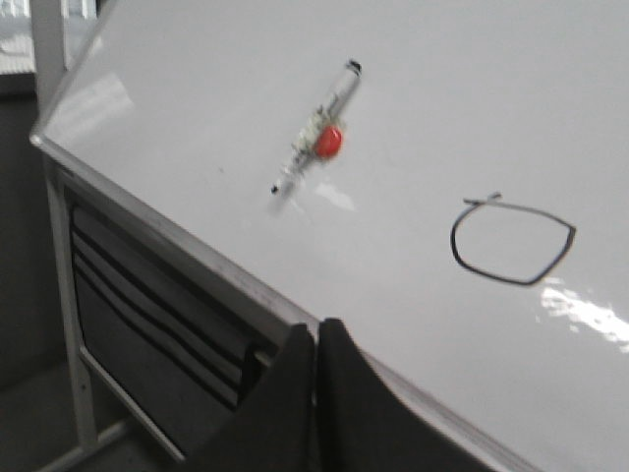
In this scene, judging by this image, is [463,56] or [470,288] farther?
[463,56]

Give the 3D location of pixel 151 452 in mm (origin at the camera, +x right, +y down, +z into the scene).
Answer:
(-392, 534, 1143)

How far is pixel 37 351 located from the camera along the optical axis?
3.988 feet

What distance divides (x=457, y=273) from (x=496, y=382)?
0.08m

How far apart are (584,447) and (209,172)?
1.266 ft

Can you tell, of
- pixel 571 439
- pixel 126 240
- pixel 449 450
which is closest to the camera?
pixel 449 450

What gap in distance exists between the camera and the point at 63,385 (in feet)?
4.16

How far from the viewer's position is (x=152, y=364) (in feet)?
2.21

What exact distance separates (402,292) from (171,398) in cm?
44.0

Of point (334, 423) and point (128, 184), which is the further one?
point (128, 184)

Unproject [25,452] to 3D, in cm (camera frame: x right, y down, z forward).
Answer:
(-66.6, 51.5, 109.7)

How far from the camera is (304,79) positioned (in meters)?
0.46

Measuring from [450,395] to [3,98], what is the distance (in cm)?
94.5

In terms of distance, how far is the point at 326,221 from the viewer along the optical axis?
1.362 ft

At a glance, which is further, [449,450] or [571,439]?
[571,439]

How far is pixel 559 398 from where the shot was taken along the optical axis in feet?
1.01

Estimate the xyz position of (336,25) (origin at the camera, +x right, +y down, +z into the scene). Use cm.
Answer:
(1.7, -18.8, 45.2)

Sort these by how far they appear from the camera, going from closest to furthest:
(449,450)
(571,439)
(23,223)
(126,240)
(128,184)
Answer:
(449,450) → (571,439) → (128,184) → (126,240) → (23,223)

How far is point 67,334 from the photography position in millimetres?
862

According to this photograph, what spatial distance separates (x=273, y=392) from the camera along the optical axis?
0.08 metres

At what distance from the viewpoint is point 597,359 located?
0.30 m

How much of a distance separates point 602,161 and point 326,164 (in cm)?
21.0

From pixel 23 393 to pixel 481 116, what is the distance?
1.32m
